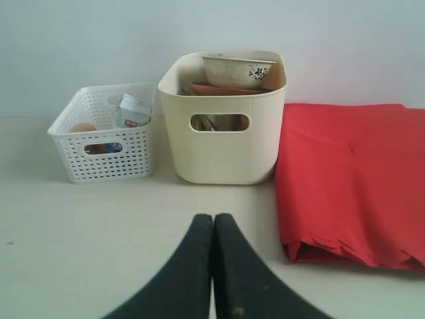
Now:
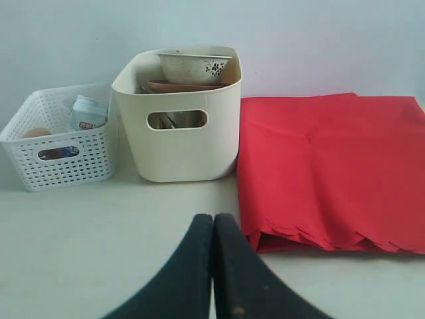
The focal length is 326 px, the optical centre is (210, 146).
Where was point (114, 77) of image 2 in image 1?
[159, 77]
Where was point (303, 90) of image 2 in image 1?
[346, 98]
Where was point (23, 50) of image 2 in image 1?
[74, 48]
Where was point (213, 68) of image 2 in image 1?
[256, 72]
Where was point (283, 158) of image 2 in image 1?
[323, 167]
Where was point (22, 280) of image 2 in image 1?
[64, 267]
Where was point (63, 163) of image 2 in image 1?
[107, 158]
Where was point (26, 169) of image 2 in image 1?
[72, 161]
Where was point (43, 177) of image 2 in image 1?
[87, 170]
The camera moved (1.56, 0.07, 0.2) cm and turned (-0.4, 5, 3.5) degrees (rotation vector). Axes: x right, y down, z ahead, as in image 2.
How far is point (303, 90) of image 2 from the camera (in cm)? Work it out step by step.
Same point in image 1: (346, 98)
Lens distortion: small
With the camera's turn undone = (346, 98) rotated by (0.4, -5, -3.5) degrees = (311, 90)
Shift in x = 311 - 303 = 8 px, too small to triangulate
Estimated depth: about 68.2 cm
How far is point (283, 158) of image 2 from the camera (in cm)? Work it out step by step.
Same point in image 1: (323, 167)
Lens distortion: small
With the camera's turn undone = (323, 167) rotated by (0.4, -5, -3.5) degrees = (293, 158)
Shift in x = 293 - 283 = 10 px
Pixels from centre = 293 - 210 = 83 px
Depth = (focal length * move right - pixels from centre * move ahead) / shift = (326 * 1.56 - 83 * 0.2) / 10 = (508.56 - 16.6) / 10 = 491.96 / 10 = 49.2 cm
